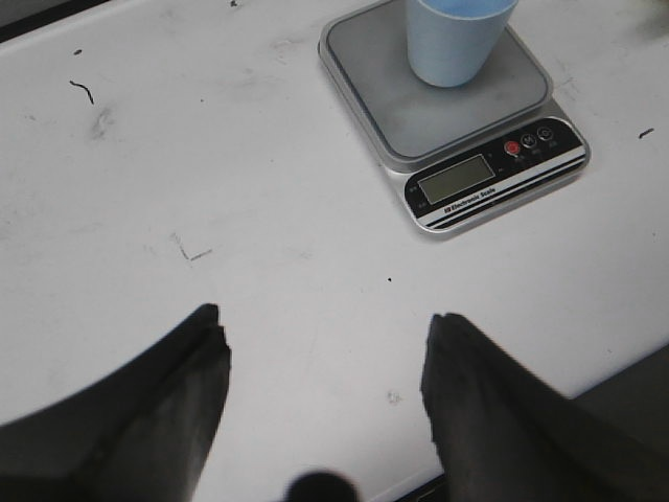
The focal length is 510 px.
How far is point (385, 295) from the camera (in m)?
0.369
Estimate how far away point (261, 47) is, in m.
0.462
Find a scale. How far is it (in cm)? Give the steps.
Pixel: (467, 152)
Edges: (373, 145), (531, 55)
Size in the image = sqrt((531 - 373)**2 + (145 - 55)**2) = 182 px
Real size ~ 14.5 cm
Distance = focal length * real size / size in the image = 510 * 14.5 / 182 = 40.6 cm
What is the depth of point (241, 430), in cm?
33.7
